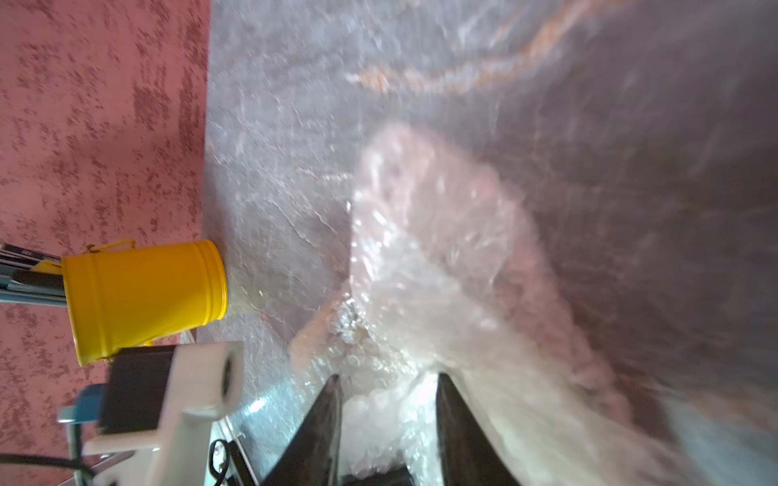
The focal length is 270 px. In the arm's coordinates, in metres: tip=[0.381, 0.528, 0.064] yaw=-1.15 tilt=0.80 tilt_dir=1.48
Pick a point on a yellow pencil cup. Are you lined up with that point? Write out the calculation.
Yellow pencil cup: at (142, 294)
Going straight down, the gripper lands at: (449, 347)
Gap right in the image: about -0.282 m
Gap up in the image: about -0.016 m, after correcting for the viewing angle (in raw pixels, the point is above the landing spot)
Image right, in the arm's axes = (cos(yaw), sin(yaw)) = (cos(-1.15), sin(-1.15)) = (0.408, -0.913)
Image up, in the arm's axes = (-sin(yaw), cos(yaw)) = (0.913, 0.408)
Move = gap right * image right + gap up * image up = -0.282 * (0.408, -0.913) + (-0.016) * (0.913, 0.408) = (-0.130, 0.251) m
Target = tip + move = (0.381, 0.528) + (-0.130, 0.251) = (0.251, 0.779) m
Length of the move = sqrt((-0.130)^2 + 0.251^2) = 0.283 m
Lined up (within 0.02 m)? 0.283 >= 0.02, so no
